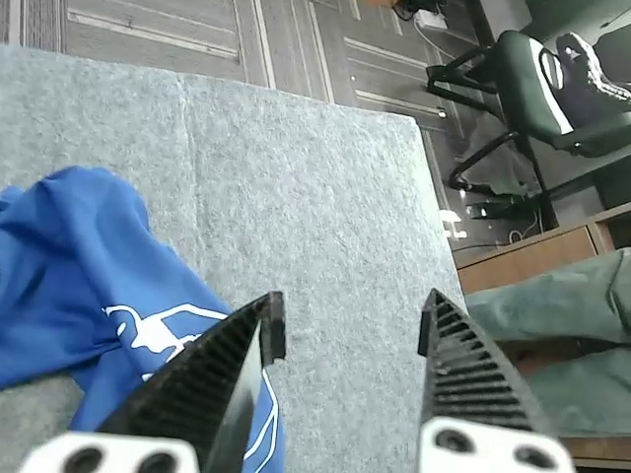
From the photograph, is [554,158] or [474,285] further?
[554,158]

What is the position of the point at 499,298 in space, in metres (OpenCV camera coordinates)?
(0.439, 0.148, 1.022)

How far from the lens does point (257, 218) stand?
1.291 feet

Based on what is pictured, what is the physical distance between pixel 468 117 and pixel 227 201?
77.06 inches

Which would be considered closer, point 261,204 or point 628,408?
point 261,204

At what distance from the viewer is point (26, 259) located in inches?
11.02

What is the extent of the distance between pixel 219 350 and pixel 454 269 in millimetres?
452

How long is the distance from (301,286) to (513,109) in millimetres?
1548

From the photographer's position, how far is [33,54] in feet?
1.097

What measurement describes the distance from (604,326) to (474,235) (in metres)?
1.014

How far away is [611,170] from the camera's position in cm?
172.4

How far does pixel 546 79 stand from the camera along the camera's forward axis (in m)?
1.698

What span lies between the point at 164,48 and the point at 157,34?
44 millimetres

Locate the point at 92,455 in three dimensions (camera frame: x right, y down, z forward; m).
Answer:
(-0.034, 0.036, 0.072)

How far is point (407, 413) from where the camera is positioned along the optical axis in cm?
41.5

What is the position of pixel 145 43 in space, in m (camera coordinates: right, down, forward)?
(-0.440, -0.520, 1.242)

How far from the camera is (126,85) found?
14.47 inches

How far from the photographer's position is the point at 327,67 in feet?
5.430

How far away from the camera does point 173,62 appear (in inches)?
50.09

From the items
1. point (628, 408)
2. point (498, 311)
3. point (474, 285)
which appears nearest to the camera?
point (628, 408)

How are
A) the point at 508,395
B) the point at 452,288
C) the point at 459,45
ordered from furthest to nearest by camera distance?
the point at 459,45
the point at 452,288
the point at 508,395

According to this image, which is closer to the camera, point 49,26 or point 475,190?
point 49,26

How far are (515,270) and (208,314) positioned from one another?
3.445 ft
